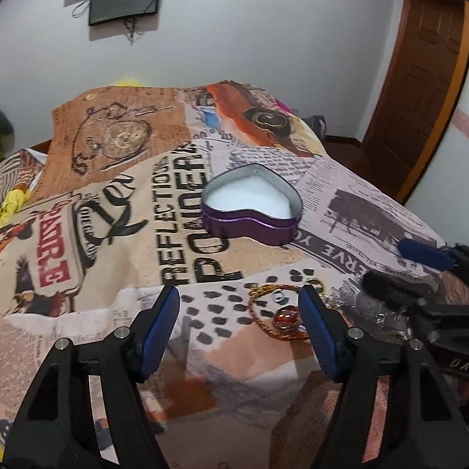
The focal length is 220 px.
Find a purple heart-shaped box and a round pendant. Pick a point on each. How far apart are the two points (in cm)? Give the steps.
Purple heart-shaped box: pixel (249, 201), depth ≈ 22.1 cm
Round pendant: pixel (285, 318), depth ≈ 15.2 cm
Offset in the image plane ≈ 9.7 cm
Depth offset = 22.1 − 15.2 = 6.9 cm
Total distance = √(offset in the image plane² + depth offset²) = √(9.7² + 6.9²) = 11.9 cm
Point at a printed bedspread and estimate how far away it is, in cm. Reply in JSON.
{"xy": [137, 171], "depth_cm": 30.4}
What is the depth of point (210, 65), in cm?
107.3
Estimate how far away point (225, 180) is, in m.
0.240
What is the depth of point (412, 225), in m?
0.239
